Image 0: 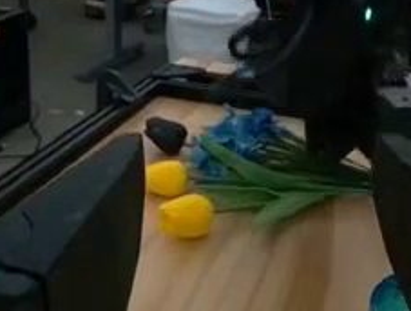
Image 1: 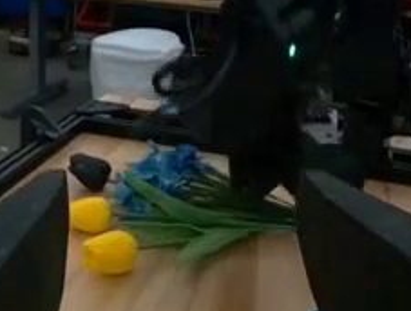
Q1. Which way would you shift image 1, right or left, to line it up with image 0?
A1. right

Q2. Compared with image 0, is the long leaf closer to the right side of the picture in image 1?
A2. no

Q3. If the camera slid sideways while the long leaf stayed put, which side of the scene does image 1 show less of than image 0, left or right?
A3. left

